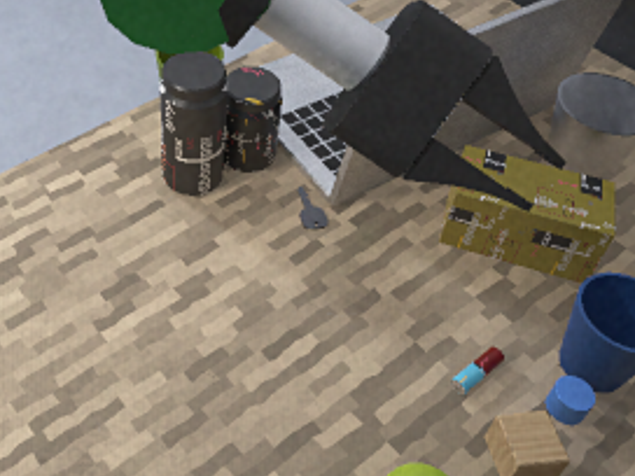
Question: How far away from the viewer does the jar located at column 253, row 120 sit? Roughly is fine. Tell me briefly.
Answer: 77 cm.

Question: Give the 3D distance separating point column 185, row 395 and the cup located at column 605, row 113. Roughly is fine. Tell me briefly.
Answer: approx 52 cm

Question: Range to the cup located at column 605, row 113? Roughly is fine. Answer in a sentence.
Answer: I'd say 88 cm.

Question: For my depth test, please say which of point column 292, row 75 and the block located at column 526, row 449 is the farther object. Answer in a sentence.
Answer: Point column 292, row 75 is farther.

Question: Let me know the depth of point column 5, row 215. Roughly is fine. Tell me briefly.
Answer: Somewhere near 76 cm.

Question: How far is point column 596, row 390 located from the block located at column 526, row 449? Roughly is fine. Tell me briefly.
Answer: Around 11 cm, point to point.

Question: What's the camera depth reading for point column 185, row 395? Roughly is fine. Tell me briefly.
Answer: Around 68 cm.

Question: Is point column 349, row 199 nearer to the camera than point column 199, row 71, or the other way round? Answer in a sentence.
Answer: The closer one is point column 199, row 71.

